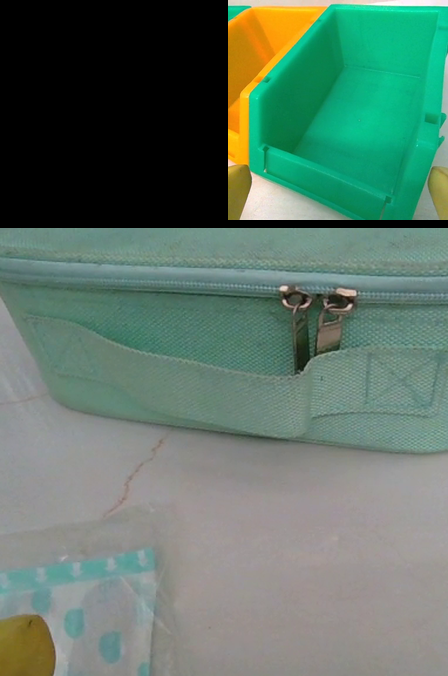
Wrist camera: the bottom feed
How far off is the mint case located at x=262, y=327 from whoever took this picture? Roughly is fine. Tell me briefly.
Maybe 18 centimeters.

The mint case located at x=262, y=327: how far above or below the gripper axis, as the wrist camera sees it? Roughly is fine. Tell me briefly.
4 centimeters up in the wrist view.

